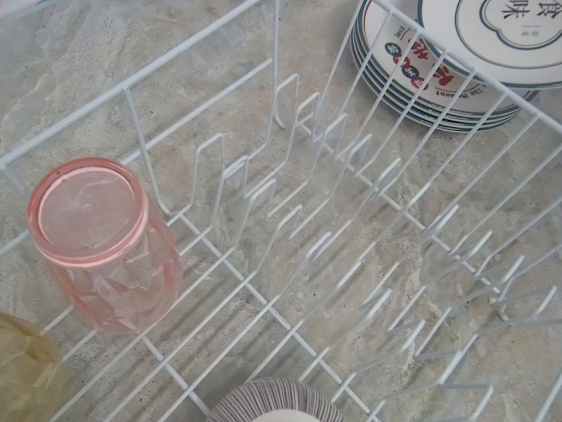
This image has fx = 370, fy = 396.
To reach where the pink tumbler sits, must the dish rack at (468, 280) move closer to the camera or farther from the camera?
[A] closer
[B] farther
[A] closer
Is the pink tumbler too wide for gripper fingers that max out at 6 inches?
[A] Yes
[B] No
[B] No
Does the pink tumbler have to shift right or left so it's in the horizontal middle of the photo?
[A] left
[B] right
[B] right
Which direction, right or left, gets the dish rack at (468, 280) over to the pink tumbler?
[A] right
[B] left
[B] left
